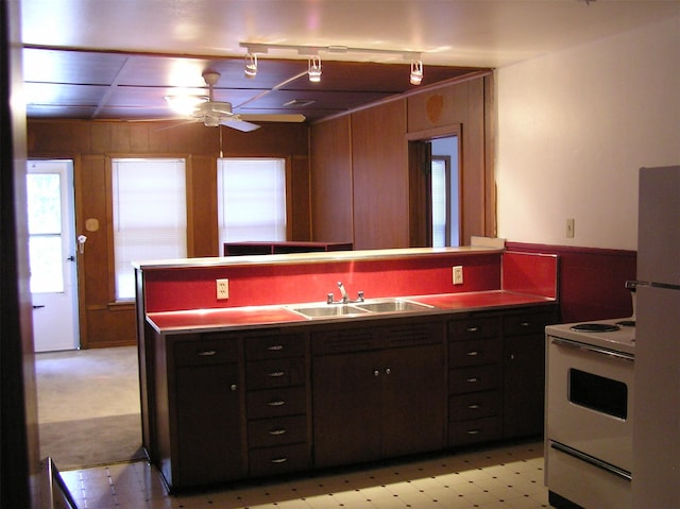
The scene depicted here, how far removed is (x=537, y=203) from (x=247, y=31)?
6.86 feet

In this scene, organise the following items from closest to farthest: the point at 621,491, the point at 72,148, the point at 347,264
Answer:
the point at 621,491 → the point at 347,264 → the point at 72,148

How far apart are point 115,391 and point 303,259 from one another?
2450mm

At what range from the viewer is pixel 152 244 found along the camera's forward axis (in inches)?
306

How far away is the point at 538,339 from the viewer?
4.28m

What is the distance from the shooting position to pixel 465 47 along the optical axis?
4184mm

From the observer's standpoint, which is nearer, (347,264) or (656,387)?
(656,387)

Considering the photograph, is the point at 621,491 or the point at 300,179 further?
the point at 300,179

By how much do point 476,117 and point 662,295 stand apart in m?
2.75

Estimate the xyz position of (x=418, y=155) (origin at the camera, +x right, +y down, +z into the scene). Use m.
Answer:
(0.66, -0.83, 5.94)

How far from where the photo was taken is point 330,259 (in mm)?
4316

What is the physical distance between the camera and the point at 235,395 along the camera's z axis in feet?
11.9

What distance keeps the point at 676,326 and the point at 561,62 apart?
235 cm

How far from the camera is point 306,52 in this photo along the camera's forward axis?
4156mm

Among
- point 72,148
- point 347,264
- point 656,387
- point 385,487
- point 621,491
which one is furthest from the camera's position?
point 72,148

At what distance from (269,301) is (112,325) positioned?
13.1 ft

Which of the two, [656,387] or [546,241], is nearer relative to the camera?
[656,387]

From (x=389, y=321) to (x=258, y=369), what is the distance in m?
0.77

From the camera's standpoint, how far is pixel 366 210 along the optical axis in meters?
6.73

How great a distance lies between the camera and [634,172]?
149 inches

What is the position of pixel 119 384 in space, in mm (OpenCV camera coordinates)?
(-1863, 1096, 5984)

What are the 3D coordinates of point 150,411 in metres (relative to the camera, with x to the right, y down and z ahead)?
(-1.09, 0.91, 4.08)

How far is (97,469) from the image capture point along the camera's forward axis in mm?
3994
